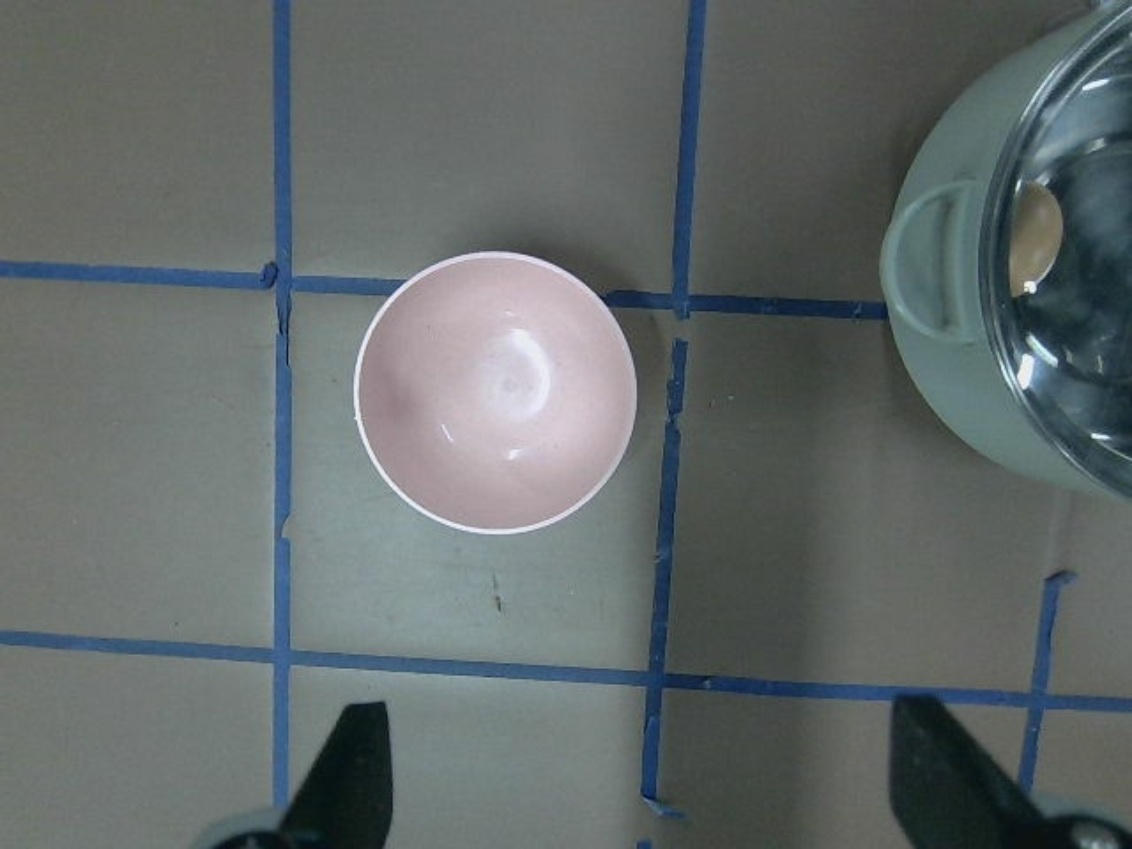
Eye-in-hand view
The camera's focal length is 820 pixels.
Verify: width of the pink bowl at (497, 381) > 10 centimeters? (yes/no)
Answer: Yes.
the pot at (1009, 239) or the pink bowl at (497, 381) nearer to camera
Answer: The pot.
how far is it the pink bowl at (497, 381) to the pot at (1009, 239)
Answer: Around 27.3 centimeters, point to point.
